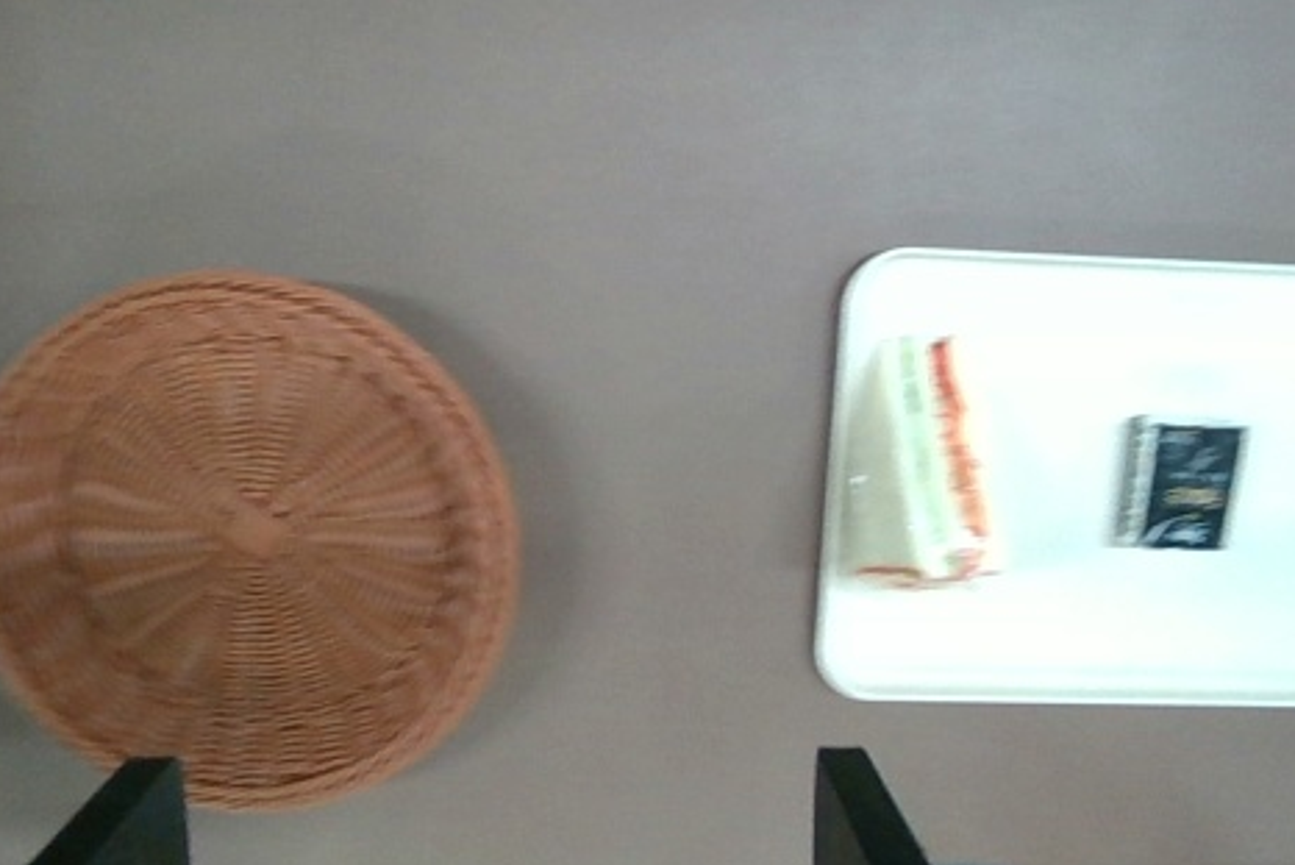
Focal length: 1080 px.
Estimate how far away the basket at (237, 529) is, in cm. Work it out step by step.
Real size ~ 29.1 cm
Edges: (139, 287), (335, 795)
Size in the image = sqrt((335 - 139)**2 + (795 - 287)**2) = 544 px
Distance = focal length * real size / size in the image = 1080 * 29.1 / 544 = 57.8 cm
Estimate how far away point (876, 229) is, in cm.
59.9
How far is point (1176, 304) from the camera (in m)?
0.61
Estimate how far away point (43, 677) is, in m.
0.58
